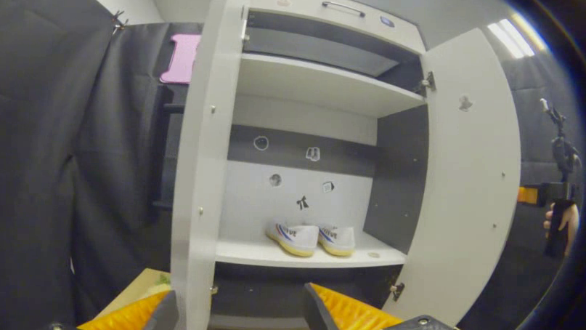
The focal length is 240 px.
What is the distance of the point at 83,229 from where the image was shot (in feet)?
2.14

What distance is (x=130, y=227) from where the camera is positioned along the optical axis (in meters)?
0.74

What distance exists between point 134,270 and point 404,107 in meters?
1.24

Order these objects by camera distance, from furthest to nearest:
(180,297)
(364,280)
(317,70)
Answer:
(364,280) > (317,70) > (180,297)

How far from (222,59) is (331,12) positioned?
0.45 meters

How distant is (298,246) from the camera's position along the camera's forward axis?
1.598 ft

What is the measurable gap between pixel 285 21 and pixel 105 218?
1.03 metres

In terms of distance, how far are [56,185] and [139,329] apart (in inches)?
36.67

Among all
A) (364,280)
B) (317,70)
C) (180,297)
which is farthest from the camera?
(364,280)

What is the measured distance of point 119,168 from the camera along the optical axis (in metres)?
0.73

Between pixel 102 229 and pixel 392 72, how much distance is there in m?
1.30

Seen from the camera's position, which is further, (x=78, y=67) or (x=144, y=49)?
(x=144, y=49)

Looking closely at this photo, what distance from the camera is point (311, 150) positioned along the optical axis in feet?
2.46

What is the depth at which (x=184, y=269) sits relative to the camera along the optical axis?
14.8 cm

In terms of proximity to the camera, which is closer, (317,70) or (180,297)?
(180,297)

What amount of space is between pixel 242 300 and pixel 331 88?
74.8 centimetres

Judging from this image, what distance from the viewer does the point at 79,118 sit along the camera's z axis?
25.92 inches

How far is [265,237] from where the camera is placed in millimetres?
610

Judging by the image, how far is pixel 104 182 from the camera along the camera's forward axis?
2.318 ft

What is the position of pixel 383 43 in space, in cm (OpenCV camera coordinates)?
(26.8, -37.1, 52.0)

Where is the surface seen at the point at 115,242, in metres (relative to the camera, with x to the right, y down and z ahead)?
(-0.728, 0.370, 0.708)

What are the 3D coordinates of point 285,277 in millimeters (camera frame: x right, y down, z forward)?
(-9, 455, 748)

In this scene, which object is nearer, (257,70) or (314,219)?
(257,70)
